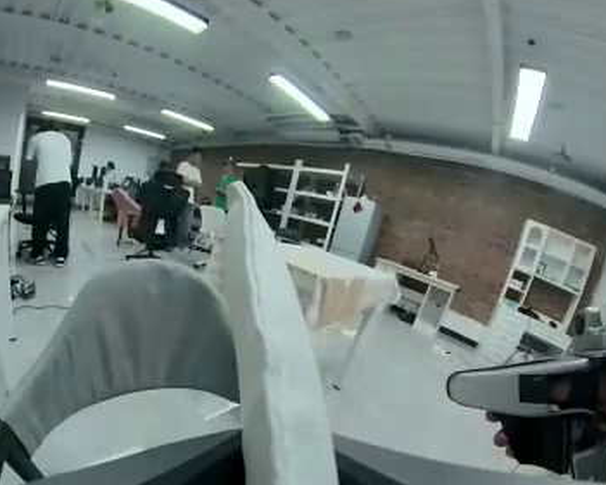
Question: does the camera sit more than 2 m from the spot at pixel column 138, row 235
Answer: yep

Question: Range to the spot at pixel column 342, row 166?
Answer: around 5.14 m

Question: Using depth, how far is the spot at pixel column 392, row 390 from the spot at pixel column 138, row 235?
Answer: around 2.92 m

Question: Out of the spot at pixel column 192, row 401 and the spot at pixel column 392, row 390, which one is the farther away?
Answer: the spot at pixel column 392, row 390

